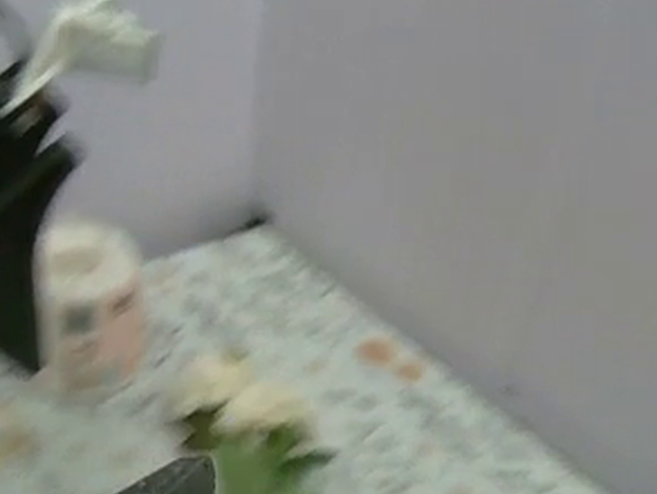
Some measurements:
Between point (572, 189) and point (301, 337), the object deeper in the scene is point (301, 337).
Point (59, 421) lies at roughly 74.1 cm from the camera.
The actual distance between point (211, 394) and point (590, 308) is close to 32.7 cm.
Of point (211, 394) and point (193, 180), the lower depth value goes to point (211, 394).
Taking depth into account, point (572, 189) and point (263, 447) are 32.9 cm apart.
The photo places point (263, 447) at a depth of 69.5 cm.
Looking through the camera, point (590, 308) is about 73.9 cm away.
